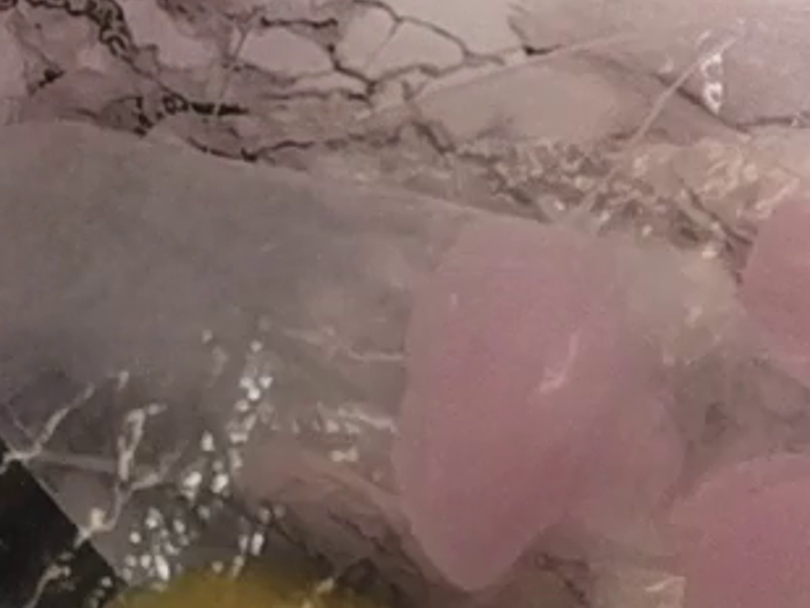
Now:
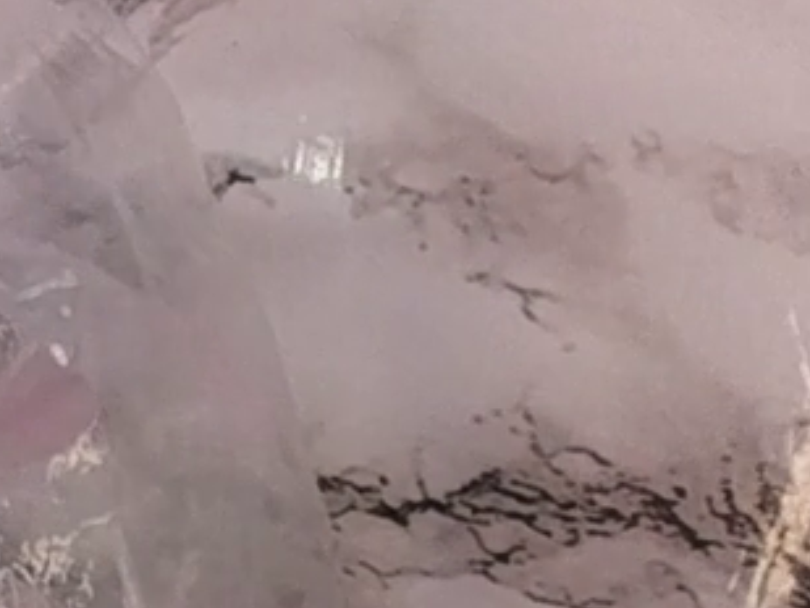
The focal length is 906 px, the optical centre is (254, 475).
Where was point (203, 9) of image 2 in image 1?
out of view
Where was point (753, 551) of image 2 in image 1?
out of view
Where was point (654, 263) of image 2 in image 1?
out of view
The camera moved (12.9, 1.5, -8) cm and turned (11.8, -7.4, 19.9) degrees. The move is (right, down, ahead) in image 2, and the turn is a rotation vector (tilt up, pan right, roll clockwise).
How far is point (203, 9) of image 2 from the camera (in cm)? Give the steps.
In image 1: out of view, so can't triangulate
Estimated depth: about 13.4 cm
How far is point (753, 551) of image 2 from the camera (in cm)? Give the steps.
In image 1: out of view, so can't triangulate
Estimated depth: about 8.9 cm
